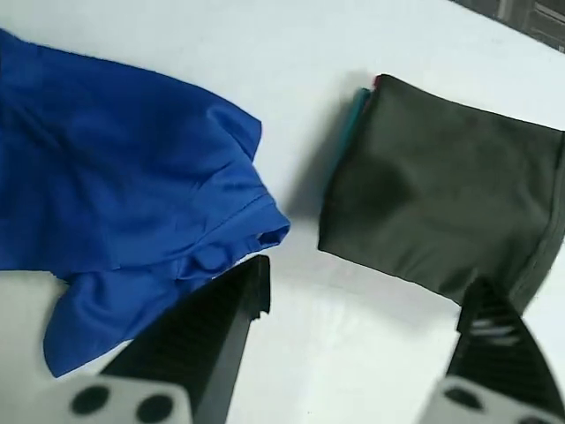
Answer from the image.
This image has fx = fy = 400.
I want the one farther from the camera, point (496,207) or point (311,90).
point (311,90)
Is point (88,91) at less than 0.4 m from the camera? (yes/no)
yes
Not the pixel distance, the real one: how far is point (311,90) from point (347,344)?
0.215 m
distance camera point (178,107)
0.305 m
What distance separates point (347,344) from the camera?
0.321 m
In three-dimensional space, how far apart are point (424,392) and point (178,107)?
0.301 m
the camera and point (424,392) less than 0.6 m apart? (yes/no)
yes
